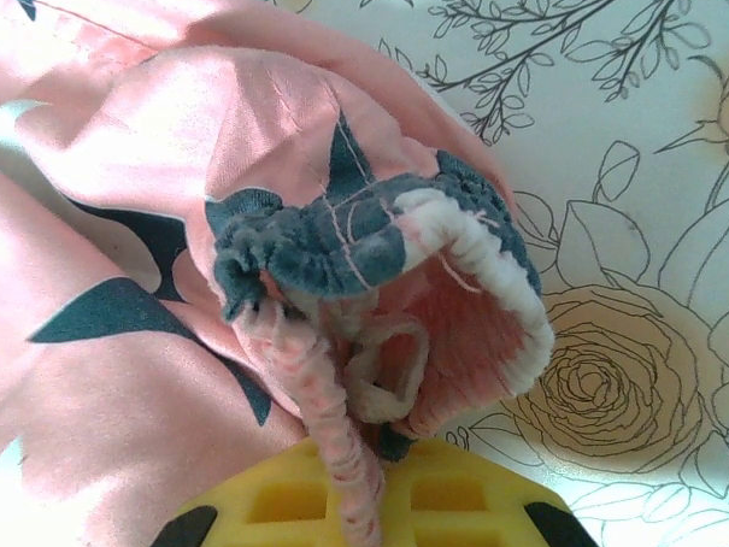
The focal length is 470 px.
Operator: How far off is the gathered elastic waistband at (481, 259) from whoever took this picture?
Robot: 2.3 inches
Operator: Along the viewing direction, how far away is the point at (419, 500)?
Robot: 2.8 inches
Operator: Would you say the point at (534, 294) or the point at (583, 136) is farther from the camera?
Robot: the point at (583, 136)
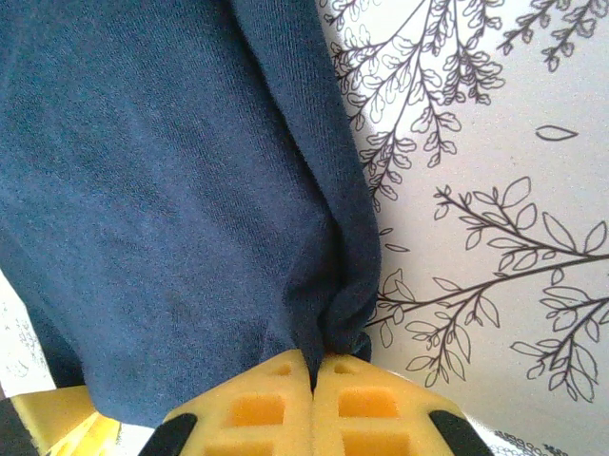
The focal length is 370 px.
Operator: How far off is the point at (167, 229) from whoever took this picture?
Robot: 4.9 inches
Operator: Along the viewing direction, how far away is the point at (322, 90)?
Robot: 3.2 inches
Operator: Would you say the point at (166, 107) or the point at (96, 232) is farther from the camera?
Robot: the point at (96, 232)
